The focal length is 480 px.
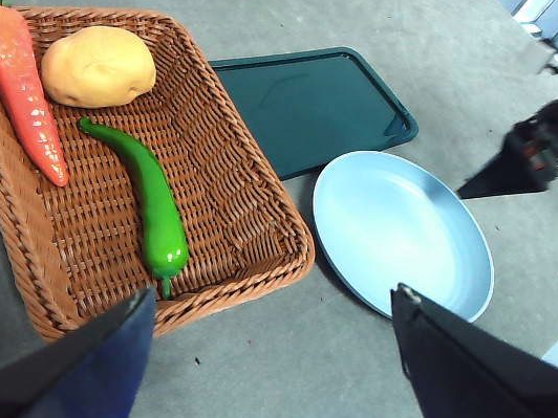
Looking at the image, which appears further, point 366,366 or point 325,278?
point 325,278

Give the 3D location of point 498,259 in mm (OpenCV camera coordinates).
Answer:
(241, 55, 528)

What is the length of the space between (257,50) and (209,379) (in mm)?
393

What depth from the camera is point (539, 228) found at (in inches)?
23.26

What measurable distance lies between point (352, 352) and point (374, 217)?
15.0 cm

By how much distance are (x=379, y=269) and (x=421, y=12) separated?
555mm

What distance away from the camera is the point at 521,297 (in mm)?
508

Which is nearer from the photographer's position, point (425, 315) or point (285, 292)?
point (425, 315)

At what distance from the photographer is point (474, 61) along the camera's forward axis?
0.785 m

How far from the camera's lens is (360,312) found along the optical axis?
1.367 ft

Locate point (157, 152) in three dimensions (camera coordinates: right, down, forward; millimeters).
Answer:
(-106, -50, 417)

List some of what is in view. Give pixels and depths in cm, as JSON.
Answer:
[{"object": "wicker basket", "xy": [247, 204], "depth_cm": 39.0}, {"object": "carrot", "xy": [18, 86], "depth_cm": 34.2}]

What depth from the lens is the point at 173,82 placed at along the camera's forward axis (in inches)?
17.48

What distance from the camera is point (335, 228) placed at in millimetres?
458

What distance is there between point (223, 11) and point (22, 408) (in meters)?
0.592

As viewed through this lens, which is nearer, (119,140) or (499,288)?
(119,140)

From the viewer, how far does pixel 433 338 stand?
0.342ft

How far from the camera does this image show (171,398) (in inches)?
12.60
